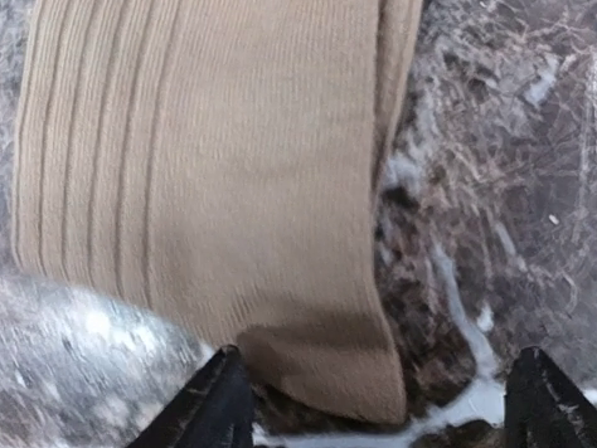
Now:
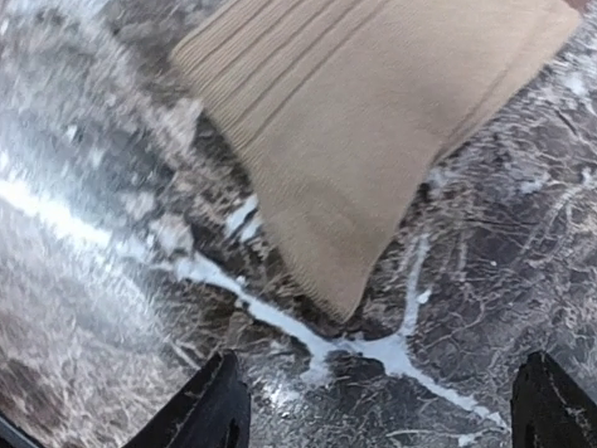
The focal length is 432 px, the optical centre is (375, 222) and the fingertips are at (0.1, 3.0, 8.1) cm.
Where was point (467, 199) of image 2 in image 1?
[464, 165]
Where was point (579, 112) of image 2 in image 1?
out of view
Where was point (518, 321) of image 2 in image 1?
out of view
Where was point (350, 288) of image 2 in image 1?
[377, 382]
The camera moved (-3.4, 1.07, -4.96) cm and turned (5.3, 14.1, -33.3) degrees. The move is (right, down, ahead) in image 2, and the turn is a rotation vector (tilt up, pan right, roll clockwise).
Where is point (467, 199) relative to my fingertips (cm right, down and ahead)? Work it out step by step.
In image 1: (464, 165)
Lens distortion: small
With the camera's turn undone = (464, 165) rotated by (-5.3, -14.1, 33.3) degrees = (367, 231)
Parallax in x = 367 - 467 = -100 px
Pixels from centre = 367 - 375 = -8 px
Depth = (focal length · move right - pixels from centre · move ahead) / parallax = (432 · (-3.4) - (-8) · (-4.96)) / (-100) = (-1468.8 - 39.68) / (-100) = -1508.48 / (-100) = 15.1 cm
Right of the camera = (x - centre x) · depth / focal length = (467 - 375) · 15.1 / 432 = 3.2 cm
Down from the camera = (y - centre y) · depth / focal length = (199 - 222) · 15.1 / 432 = -0.8 cm
Offset = (right, down, depth) - fingertips = (3.2, -0.8, 15.1) - (0.1, 3.0, 8.1) = (3.1, -3.8, 7.0) cm
Between the fingers? no
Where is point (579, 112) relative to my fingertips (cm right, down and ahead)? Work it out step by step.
In image 1: out of view, so can't triangulate
Depth by eye ≈ 16.5 cm
Right of the camera ≈ 8.7 cm
Down from the camera ≈ -4.7 cm
Offset = (right, down, depth) - fingertips = (8.7, -4.7, 16.5) - (0.1, 3.0, 8.1) = (8.6, -7.7, 8.4) cm
Between the fingers? no
